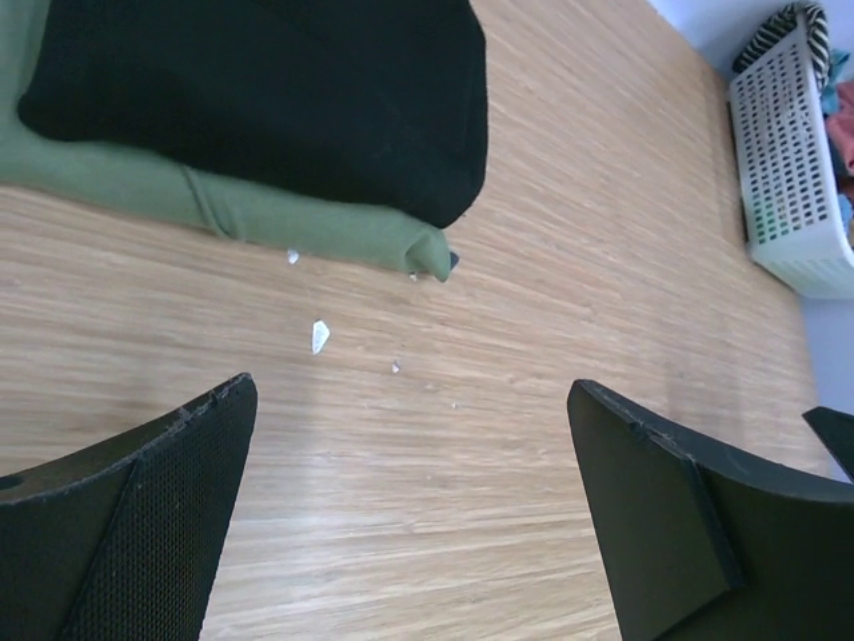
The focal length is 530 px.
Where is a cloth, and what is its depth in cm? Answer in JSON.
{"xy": [342, 100], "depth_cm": 21.3}
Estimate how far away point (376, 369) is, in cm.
27.0
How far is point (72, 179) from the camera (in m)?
0.190
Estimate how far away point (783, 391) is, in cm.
63.5
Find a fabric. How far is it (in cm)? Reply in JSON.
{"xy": [781, 23], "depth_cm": 65.5}
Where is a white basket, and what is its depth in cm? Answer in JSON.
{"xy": [798, 239], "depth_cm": 59.0}
